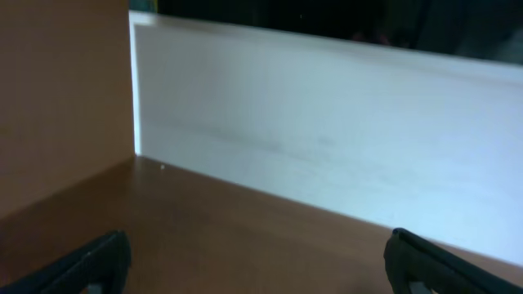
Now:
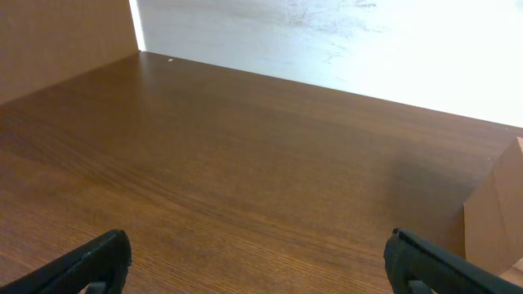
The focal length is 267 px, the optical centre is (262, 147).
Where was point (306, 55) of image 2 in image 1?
[282, 175]
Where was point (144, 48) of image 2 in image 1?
[140, 152]
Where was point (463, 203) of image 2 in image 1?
out of view
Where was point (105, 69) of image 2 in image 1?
[102, 176]
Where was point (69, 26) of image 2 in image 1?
[79, 142]
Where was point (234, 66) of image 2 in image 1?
[219, 176]
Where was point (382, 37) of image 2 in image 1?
[343, 167]
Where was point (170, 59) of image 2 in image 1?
[162, 165]
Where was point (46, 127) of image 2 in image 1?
[40, 246]
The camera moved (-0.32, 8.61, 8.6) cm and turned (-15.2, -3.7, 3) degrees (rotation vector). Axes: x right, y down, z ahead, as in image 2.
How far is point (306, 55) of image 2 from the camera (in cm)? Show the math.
Match in image 1: (282, 175)
Lens distortion: small
Without the rotation = (282, 175) rotated by (15.2, 3.7, -3) degrees = (299, 102)
Parallax in y = 102 - 55 = 47 px
Pixels from centre = 102 - 147 = -45 px
Depth = (focal length * move down - pixels from centre * move ahead) / parallax = (267 * 8.61 - (-45) * 8.6) / 47 = (2298.87 - (-387)) / 47 = 2685.87 / 47 = 57.1 cm
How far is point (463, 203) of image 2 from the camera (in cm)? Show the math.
Match in image 1: out of view, so can't triangulate
Depth ≈ 32.4 cm
